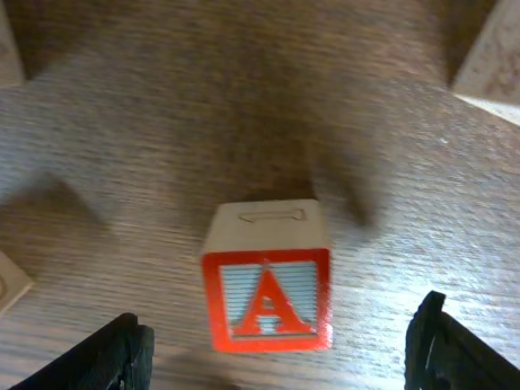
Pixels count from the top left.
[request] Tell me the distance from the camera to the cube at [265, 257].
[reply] I'd estimate 0.084 m.
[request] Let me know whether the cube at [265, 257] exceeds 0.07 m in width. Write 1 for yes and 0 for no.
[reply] 0
